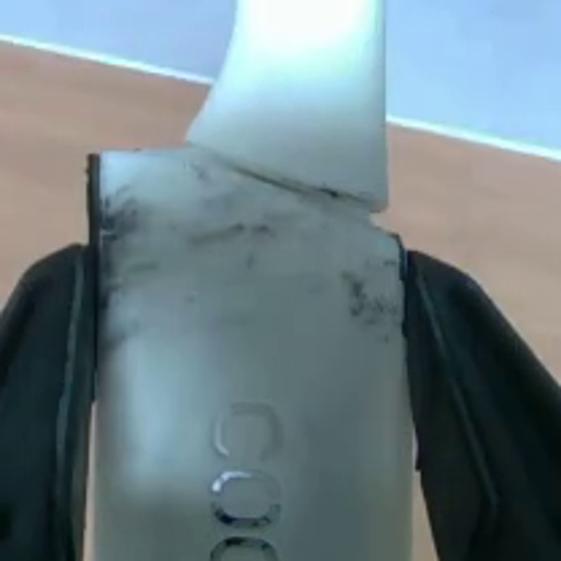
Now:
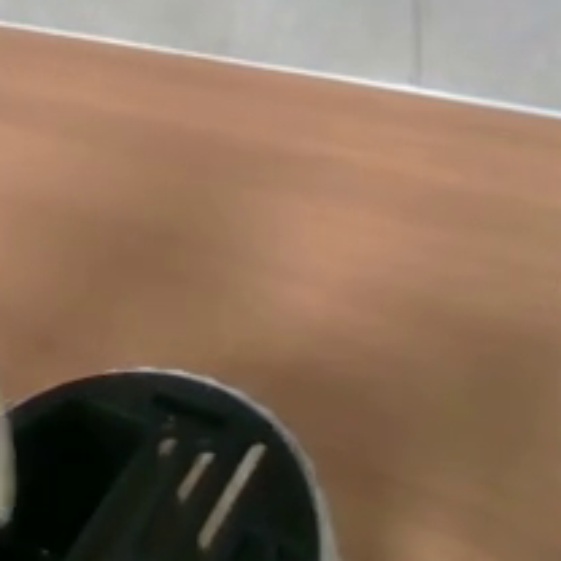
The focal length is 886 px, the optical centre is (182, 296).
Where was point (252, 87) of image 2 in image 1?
out of view
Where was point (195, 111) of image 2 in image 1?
out of view
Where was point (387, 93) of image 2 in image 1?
[36, 58]
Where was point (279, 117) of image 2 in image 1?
out of view
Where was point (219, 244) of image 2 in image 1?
out of view
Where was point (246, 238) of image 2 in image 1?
out of view
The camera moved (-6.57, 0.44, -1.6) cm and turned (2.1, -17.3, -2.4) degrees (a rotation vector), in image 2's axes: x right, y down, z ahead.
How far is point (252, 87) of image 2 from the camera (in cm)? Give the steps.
Match in image 1: out of view, so can't triangulate
Depth ≈ 82.4 cm
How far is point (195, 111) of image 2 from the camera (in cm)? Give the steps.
Match in image 1: out of view, so can't triangulate
Depth ≈ 82.2 cm
